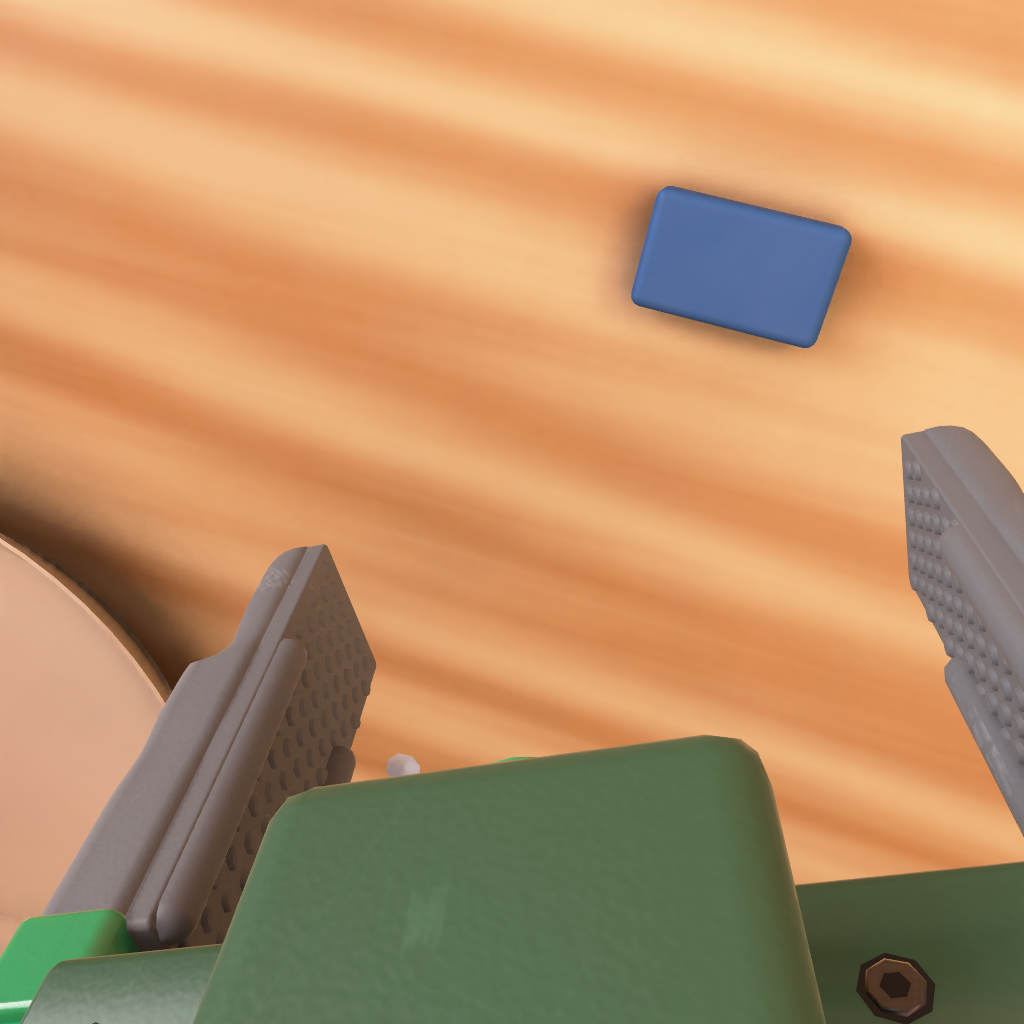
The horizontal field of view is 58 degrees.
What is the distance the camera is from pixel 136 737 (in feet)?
1.206

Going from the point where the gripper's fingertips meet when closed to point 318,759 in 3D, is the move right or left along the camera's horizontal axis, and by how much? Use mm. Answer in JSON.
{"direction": "left", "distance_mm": 47}

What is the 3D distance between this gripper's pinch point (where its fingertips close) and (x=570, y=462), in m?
0.135

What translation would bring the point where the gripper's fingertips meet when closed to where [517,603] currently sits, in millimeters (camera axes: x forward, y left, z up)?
(156, 15, -23)

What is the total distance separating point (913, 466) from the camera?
5.28 inches

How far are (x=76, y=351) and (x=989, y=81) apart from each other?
0.944 ft

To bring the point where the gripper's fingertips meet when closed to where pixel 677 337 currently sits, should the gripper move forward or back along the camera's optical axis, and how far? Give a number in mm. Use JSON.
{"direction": "forward", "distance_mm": 111}

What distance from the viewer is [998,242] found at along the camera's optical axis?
9.48 inches

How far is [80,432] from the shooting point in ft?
1.076

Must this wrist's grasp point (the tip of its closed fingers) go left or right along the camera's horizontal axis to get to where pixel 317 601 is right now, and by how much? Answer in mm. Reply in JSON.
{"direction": "left", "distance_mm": 49}

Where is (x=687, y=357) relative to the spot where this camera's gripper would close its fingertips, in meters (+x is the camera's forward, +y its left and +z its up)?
(0.113, -0.034, 0.054)

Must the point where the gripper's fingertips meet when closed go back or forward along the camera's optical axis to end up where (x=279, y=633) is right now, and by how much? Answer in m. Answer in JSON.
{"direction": "back", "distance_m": 0.020}

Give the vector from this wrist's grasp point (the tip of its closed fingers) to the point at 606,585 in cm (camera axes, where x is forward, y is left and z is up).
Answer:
(14.6, -1.4, -1.6)

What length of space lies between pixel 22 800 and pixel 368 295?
0.278 meters

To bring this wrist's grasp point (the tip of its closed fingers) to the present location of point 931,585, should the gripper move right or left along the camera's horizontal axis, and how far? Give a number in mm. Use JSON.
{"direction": "right", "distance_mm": 46}

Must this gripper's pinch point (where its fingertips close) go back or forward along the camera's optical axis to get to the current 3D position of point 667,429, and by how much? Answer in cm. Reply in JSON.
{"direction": "forward", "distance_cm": 12.2}

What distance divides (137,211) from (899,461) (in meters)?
0.247

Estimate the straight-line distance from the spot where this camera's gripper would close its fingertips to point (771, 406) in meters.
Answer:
0.133

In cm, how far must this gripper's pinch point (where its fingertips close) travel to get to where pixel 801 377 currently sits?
13.5

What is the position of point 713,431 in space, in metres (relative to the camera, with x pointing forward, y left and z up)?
(0.276, -0.061, 0.024)
